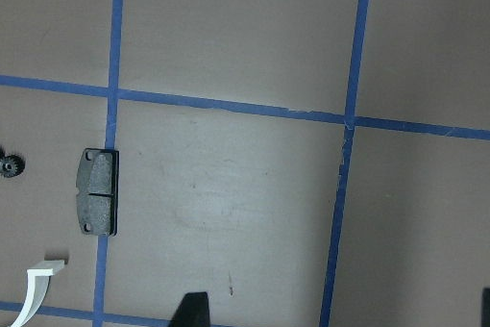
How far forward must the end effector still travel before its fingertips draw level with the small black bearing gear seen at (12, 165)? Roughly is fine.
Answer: 28cm.
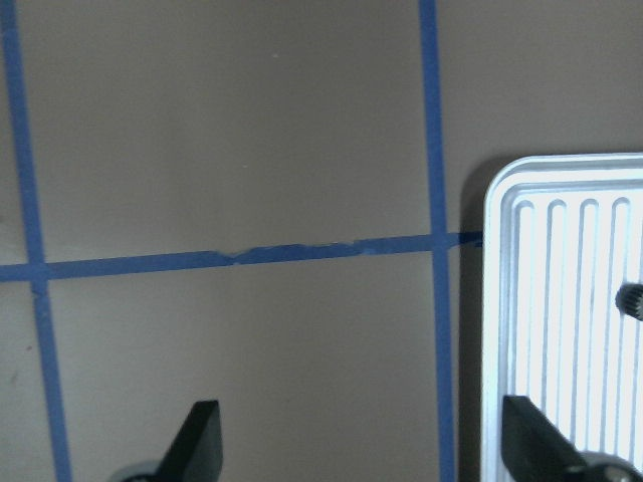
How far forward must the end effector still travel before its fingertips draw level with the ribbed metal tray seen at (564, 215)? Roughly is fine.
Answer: 13cm.
